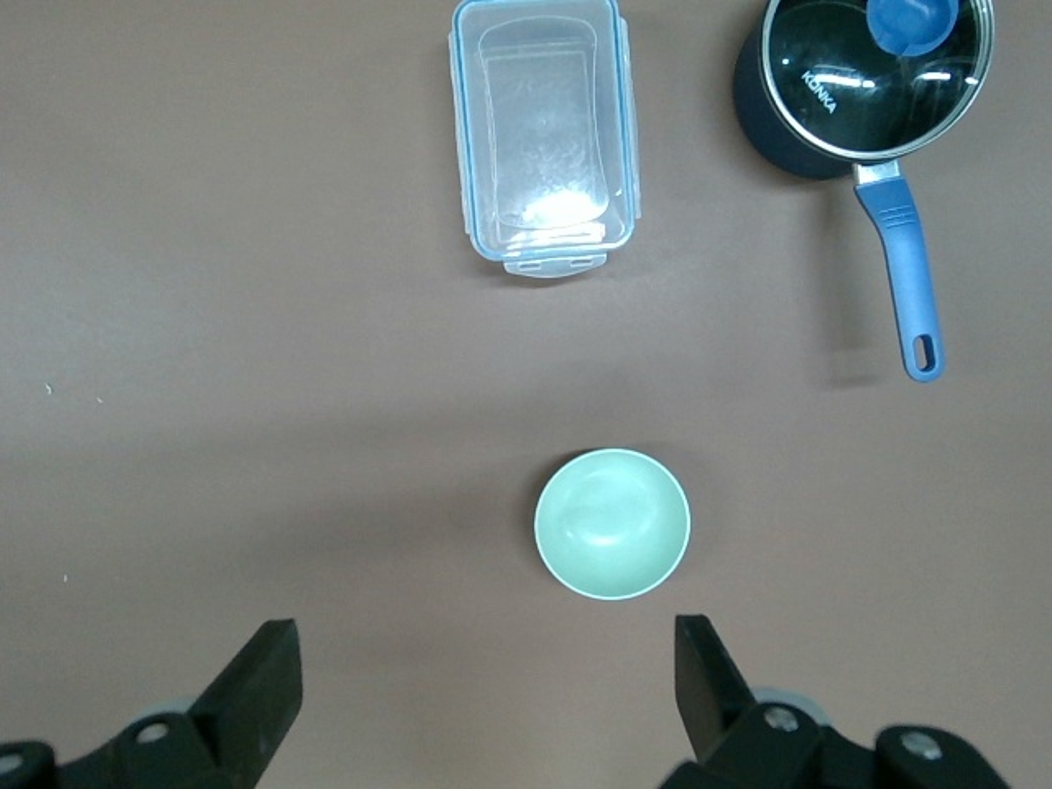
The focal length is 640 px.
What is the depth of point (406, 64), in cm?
55.5
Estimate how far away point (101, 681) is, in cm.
62.2
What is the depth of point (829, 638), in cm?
61.1
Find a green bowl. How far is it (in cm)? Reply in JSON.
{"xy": [612, 521], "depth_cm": 59.2}
